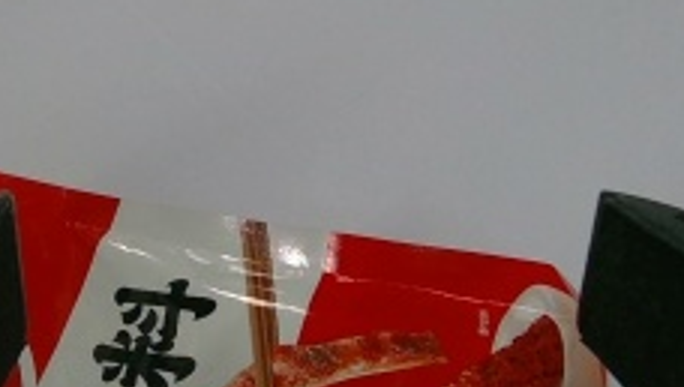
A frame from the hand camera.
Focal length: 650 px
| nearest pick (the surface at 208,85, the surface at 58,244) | the surface at 58,244 |
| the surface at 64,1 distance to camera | 8.9 in |
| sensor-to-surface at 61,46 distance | 8.4 in |
